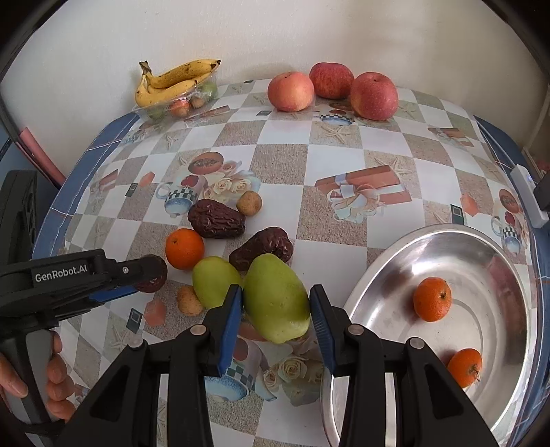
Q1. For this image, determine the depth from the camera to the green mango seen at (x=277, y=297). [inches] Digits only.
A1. 4.3

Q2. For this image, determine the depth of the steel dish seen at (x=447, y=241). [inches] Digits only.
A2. 5.5

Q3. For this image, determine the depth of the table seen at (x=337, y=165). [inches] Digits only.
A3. 8.5

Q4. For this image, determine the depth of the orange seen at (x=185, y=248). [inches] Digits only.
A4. 6.8

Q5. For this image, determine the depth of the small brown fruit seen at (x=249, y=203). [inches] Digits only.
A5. 7.6

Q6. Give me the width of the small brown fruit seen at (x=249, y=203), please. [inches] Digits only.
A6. 1.0

